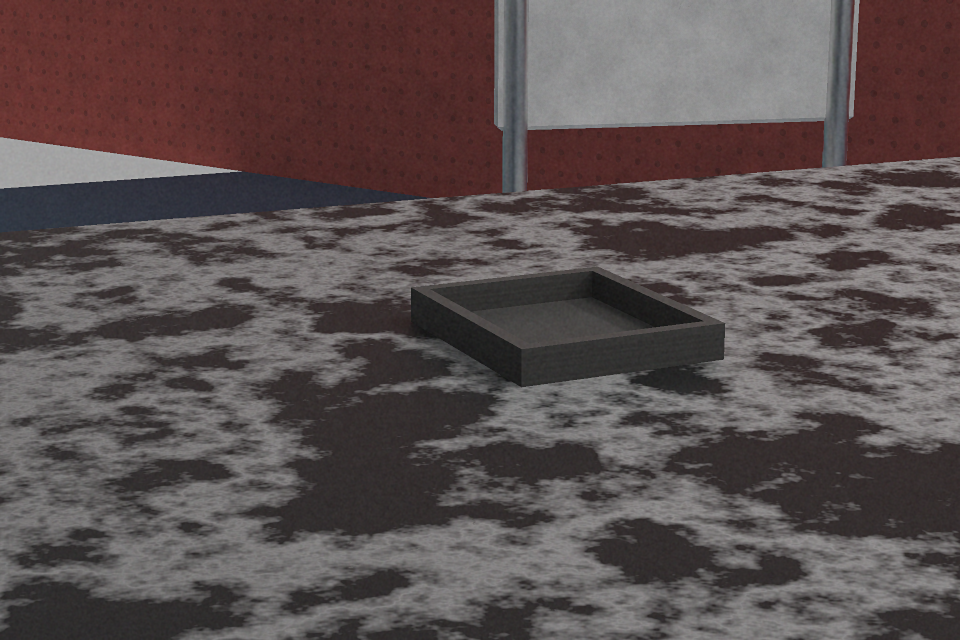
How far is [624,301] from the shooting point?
823 mm

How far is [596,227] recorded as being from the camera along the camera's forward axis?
3.263 ft

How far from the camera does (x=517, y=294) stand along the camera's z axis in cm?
83.2

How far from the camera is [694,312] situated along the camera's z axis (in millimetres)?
780

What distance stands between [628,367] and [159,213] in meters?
4.135

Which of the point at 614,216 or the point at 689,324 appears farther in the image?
the point at 614,216

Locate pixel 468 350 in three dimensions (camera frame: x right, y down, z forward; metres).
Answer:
(-0.004, 0.012, 0.772)

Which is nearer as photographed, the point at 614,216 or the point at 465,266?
the point at 465,266

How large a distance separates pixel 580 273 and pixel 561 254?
9.5 centimetres

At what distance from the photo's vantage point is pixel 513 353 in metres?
0.735

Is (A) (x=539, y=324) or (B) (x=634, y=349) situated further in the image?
(A) (x=539, y=324)

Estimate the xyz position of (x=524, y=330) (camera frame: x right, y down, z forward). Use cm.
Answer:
(1.8, 0.4, 79.7)

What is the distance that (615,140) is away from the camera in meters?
4.648

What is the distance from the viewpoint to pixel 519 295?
833 mm

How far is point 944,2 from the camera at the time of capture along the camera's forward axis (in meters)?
4.136

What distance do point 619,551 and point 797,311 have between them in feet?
0.938

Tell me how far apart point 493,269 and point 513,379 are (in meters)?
0.177
